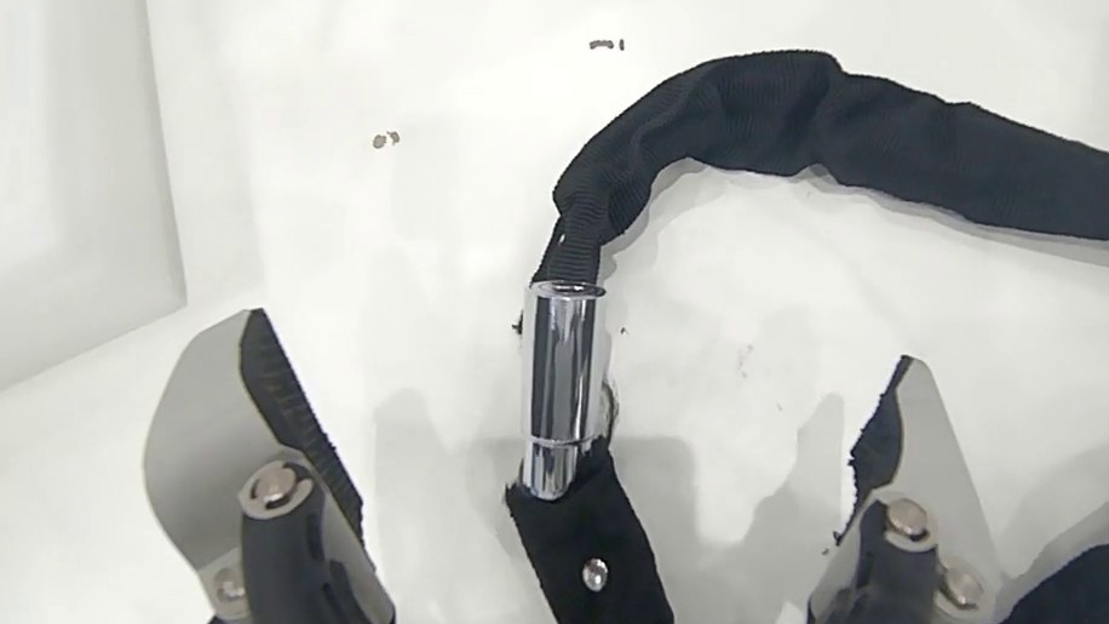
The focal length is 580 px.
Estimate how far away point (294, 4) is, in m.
0.214
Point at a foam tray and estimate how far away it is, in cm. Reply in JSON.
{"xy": [1, 45], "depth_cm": 17.7}
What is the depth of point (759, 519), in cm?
15.1
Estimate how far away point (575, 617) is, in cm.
13.6
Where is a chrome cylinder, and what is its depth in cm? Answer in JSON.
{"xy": [563, 384], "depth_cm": 12.8}
